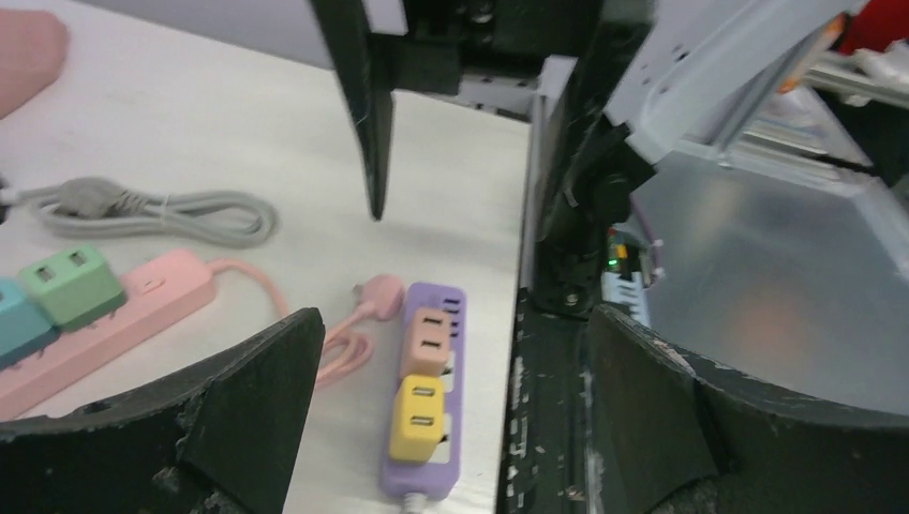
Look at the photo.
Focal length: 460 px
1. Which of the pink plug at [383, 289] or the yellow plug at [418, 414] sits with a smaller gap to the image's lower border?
the yellow plug
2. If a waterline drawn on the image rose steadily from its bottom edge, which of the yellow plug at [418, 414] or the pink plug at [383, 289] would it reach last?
the pink plug
